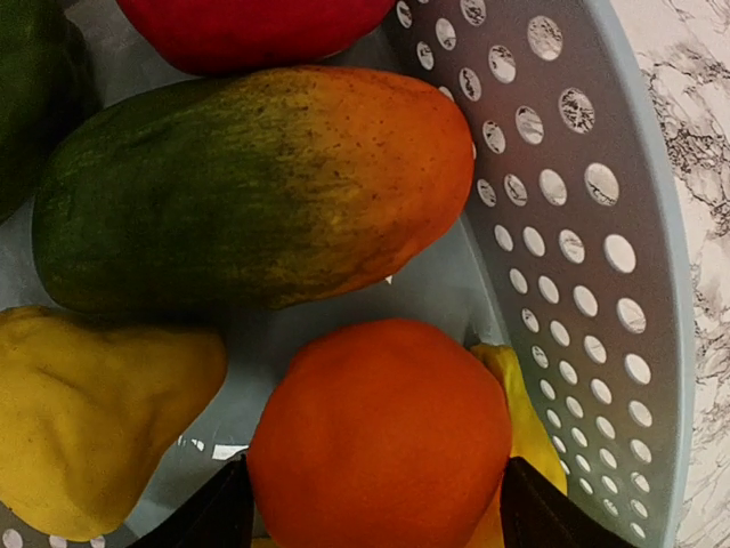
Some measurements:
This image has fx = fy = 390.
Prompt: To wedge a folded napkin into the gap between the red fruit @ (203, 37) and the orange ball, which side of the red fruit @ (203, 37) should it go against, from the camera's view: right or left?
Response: right

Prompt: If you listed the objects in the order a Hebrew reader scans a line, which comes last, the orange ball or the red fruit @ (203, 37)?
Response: the red fruit

